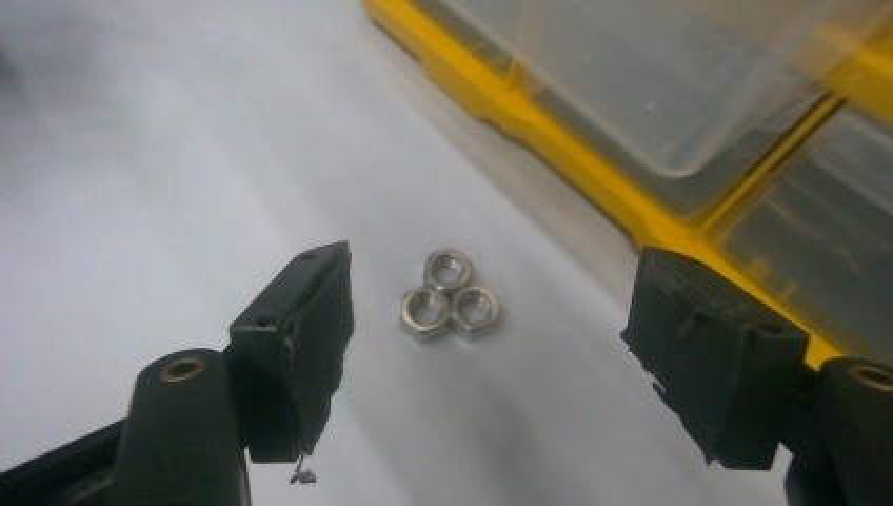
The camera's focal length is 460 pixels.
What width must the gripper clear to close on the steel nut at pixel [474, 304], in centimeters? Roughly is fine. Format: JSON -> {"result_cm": 2}
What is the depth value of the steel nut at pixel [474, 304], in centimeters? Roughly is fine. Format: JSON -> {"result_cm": 21}
